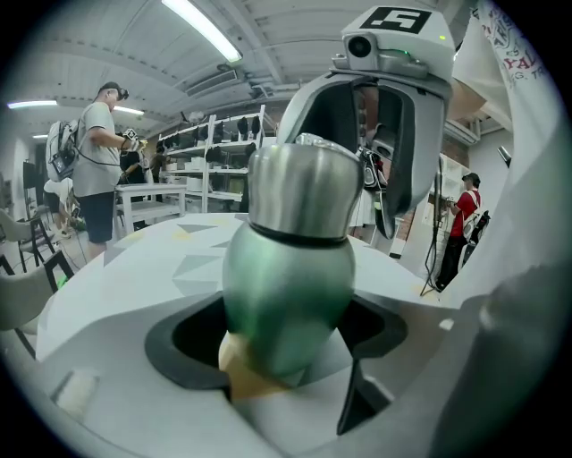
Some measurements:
What margin of depth does the surface at (228,187) have over the travel cup at (287,287) in m? 2.32 m
Is it the surface at (370,273) or the lid at (304,193) that's farther from the camera? the surface at (370,273)
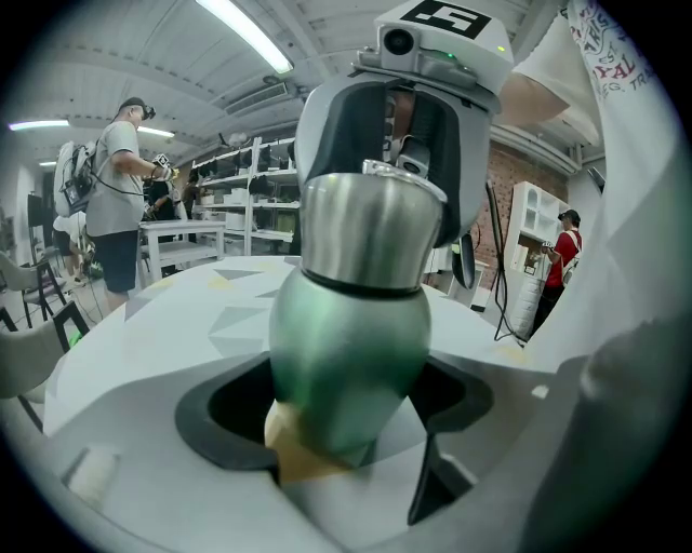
What margin of depth does the surface at (281,264) have over the steel lid at (373,232) in m? 0.35 m
Is it the surface at (362,331) or the surface at (245,194) that's farther from the camera? the surface at (245,194)
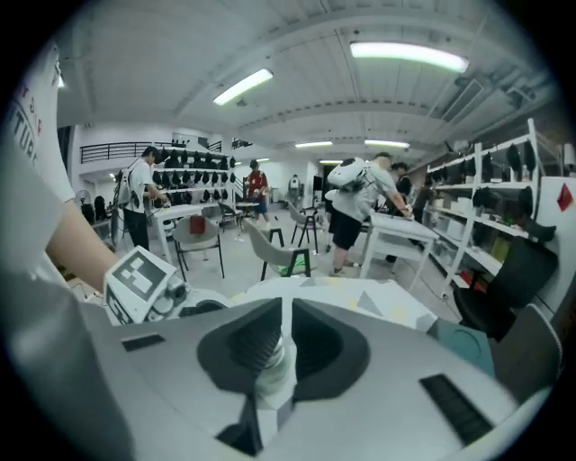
Is it the surface at (305,238) or the surface at (251,295) that's farther from the camera? the surface at (305,238)
